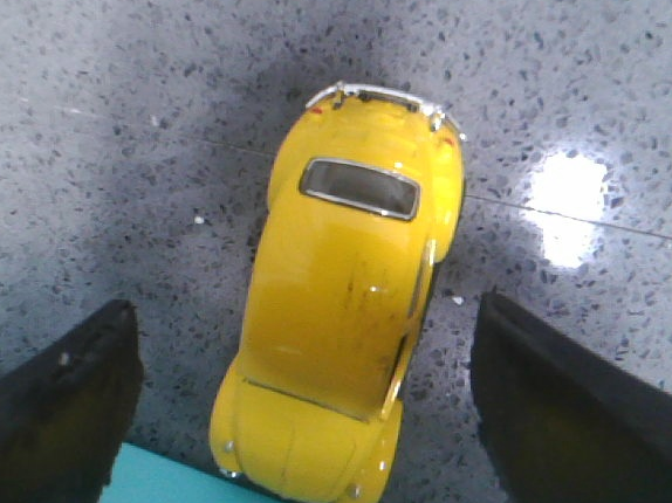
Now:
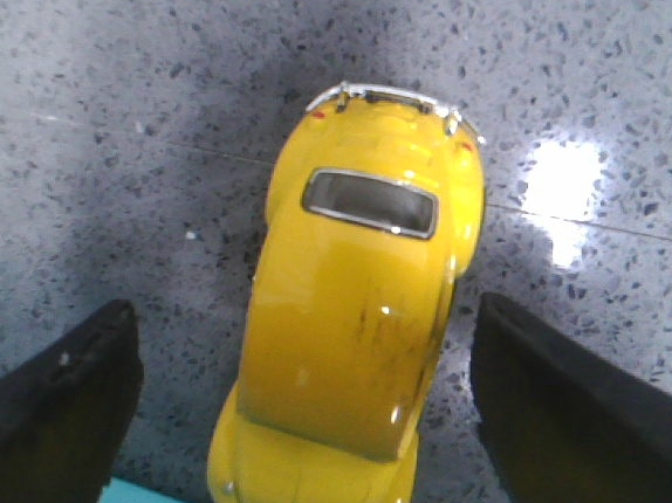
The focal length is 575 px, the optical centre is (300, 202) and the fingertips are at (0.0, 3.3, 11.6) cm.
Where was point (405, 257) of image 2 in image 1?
[390, 237]
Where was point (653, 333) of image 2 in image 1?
[618, 316]
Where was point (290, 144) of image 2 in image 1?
[291, 137]
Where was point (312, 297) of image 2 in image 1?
[305, 272]
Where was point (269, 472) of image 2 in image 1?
[266, 429]
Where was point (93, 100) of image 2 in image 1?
[113, 95]
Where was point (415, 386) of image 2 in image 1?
[395, 351]
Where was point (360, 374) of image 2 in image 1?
[347, 340]
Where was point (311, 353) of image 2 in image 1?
[304, 322]
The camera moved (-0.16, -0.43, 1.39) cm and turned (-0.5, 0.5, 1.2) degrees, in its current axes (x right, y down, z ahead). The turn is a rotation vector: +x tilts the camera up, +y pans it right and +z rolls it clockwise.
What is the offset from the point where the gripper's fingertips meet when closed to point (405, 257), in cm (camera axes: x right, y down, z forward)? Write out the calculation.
Same point in image 1: (390, 237)
Lens distortion: small
With the camera's turn undone = (390, 237) rotated by (0.5, -0.5, -1.2) degrees = (385, 230)
Shift in y = 230 - 257 = -27 px
Pixels from centre = 230 - 202 = 28 px
Depth = (focal length * move down - pixels from centre * move ahead) / shift = (575 * (-0.43) - 28 * 1.39) / (-27) = (-247.25 - 38.92) / (-27) = -286.17 / (-27) = 10.6 cm
Right of the camera = (x - centre x) * depth / focal length = (405 - 300) * 10.6 / 575 = 1.9 cm
Down from the camera = (y - centre y) * depth / focal length = (257 - 202) * 10.6 / 575 = 1.0 cm
From the fingertips = (right, down, depth) - fingertips = (1.9, 1.0, 10.6) - (0.0, 3.3, 11.6) = (1.9, -2.3, -1.0) cm
If I closed now, would that point be between the fingertips? no
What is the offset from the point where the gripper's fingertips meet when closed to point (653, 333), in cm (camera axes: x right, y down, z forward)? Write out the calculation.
Same point in image 1: (618, 316)
Lens distortion: small
With the camera's turn undone = (618, 316) rotated by (0.5, -0.5, -1.2) degrees = (613, 304)
Shift in x = 613 - 653 = -40 px
Pixels from centre = 613 - 300 = 313 px
Depth = (focal length * move right - pixels from centre * move ahead) / shift = (575 * (-0.16) - 313 * 1.39) / (-40) = (-92 - 435.07) / (-40) = -527.07 / (-40) = 13.2 cm
Right of the camera = (x - centre x) * depth / focal length = (653 - 300) * 13.2 / 575 = 8.1 cm
Down from the camera = (y - centre y) * depth / focal length = (333 - 202) * 13.2 / 575 = 3.0 cm
From the fingertips = (right, down, depth) - fingertips = (8.1, 3.0, 13.2) - (0.0, 3.3, 11.6) = (8.1, -0.3, 1.6) cm
If I closed now, would that point be between the fingertips? no
